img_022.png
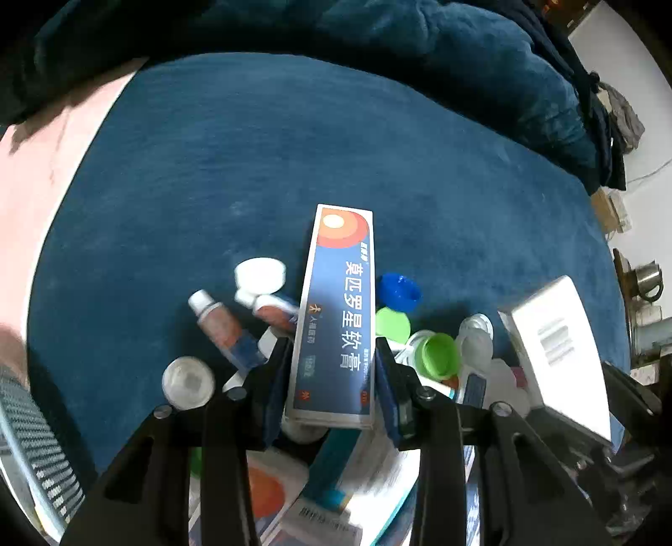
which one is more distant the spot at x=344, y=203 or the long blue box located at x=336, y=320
The spot at x=344, y=203, by depth.
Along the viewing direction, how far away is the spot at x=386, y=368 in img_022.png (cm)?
9.8cm.
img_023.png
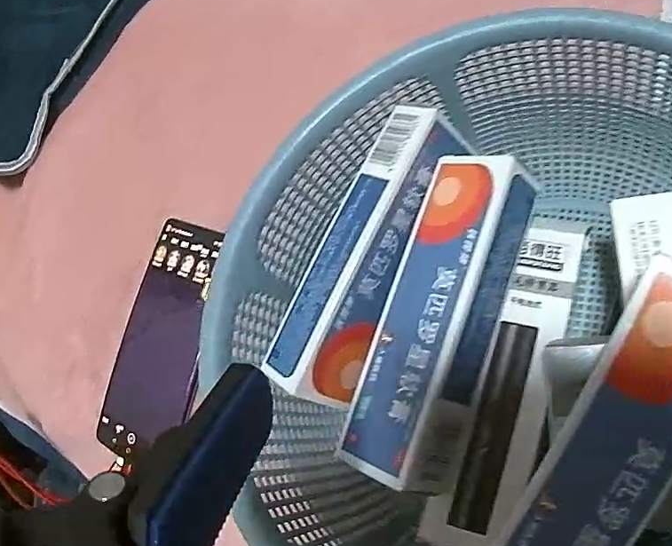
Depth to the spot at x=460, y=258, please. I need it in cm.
Roughly 18.8cm.
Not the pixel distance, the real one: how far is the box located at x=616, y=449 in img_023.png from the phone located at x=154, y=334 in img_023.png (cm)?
I get 27.3cm.
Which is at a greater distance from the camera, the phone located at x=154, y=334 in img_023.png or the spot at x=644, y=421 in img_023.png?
The phone located at x=154, y=334 in img_023.png.
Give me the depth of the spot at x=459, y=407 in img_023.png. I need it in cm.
It's roughly 18.4cm from the lens.
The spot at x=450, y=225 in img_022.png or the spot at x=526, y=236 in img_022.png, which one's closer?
I'd say the spot at x=450, y=225 in img_022.png.
